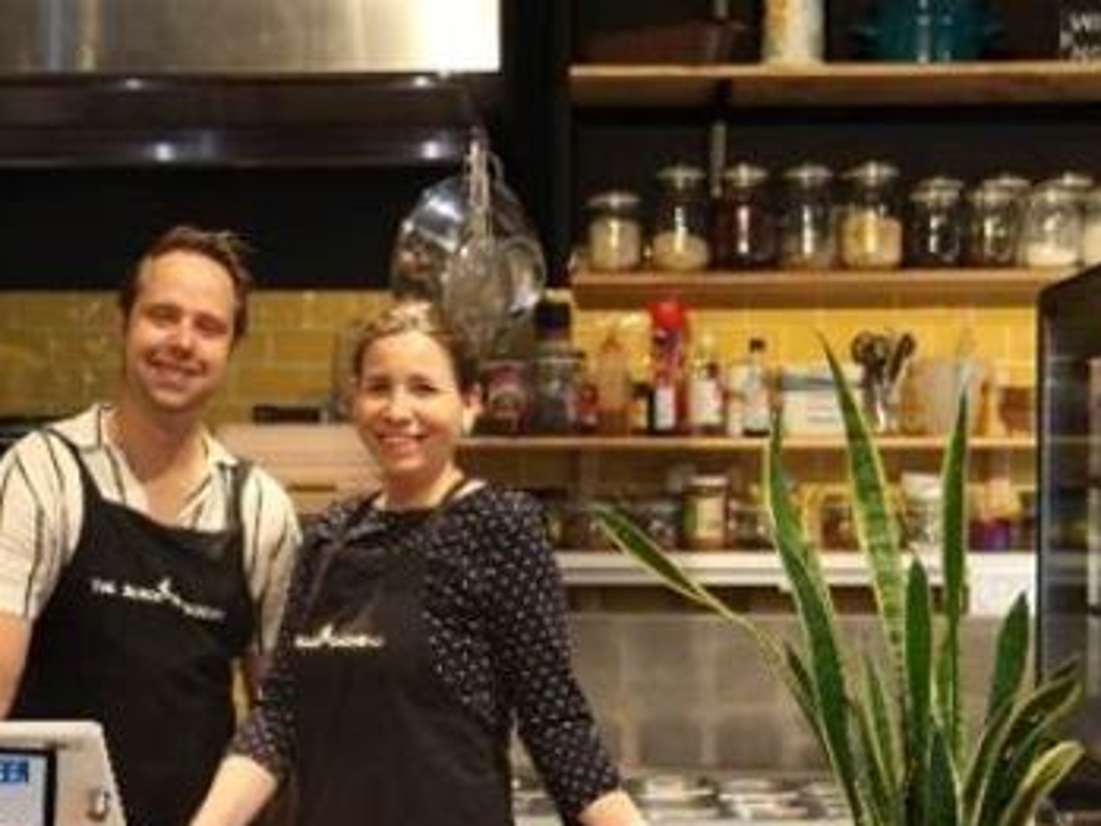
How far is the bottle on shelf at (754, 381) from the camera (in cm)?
440.6
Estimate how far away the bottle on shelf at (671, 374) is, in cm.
438.1
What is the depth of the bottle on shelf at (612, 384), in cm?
440.6
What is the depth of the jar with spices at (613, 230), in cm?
434.4
